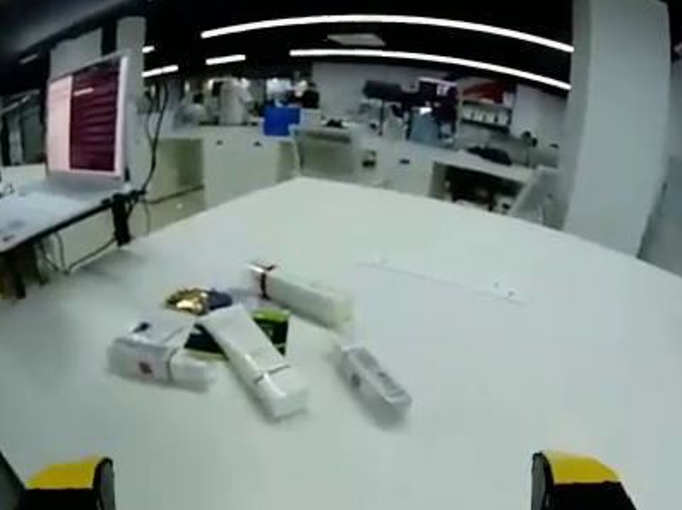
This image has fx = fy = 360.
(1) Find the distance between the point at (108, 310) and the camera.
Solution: 17.1 inches from the camera.
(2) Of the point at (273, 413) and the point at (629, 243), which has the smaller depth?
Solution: The point at (273, 413) is closest.
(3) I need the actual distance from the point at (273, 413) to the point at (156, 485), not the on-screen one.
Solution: About 4.8 inches apart.
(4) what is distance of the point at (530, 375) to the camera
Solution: It's roughly 14.9 inches from the lens.
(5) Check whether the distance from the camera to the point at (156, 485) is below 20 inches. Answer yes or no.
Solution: yes
